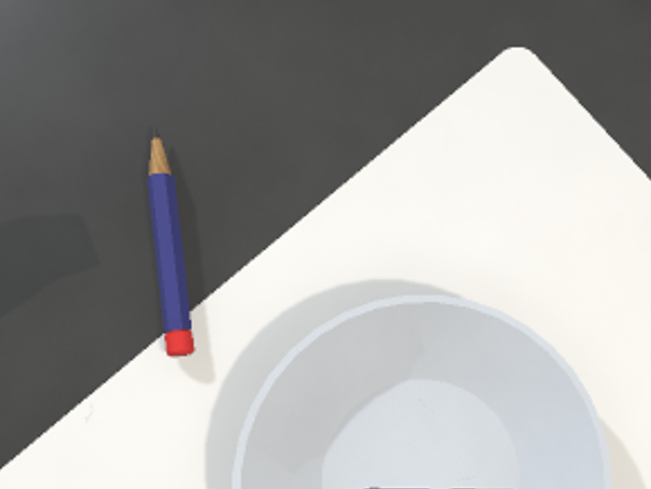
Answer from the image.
[INFO] the plate at pixel [415, 429] z-depth (m): 0.289
[INFO] the point at [429, 192] distance from the pencil at pixel [170, 253] (m): 0.110
[INFO] distance camera to the pencil at pixel [170, 253] (m): 0.303
[INFO] the plate at pixel [415, 429] to the point at [48, 176] straight line (m): 0.182
